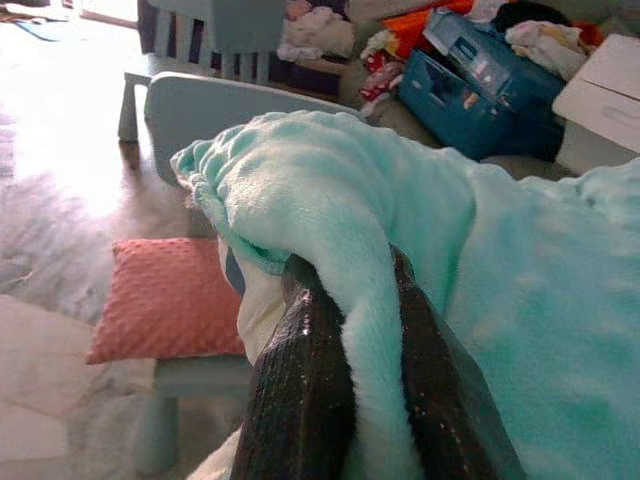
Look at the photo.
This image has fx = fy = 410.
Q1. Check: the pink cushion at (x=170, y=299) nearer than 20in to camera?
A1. No

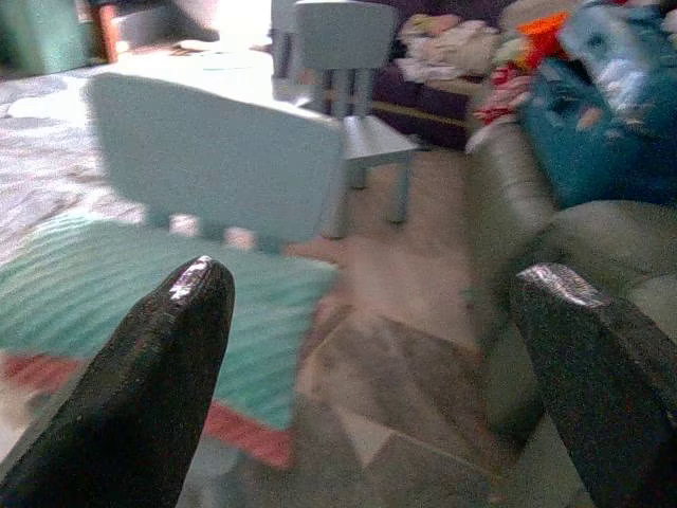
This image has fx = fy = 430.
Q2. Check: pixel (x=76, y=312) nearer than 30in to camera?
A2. Yes

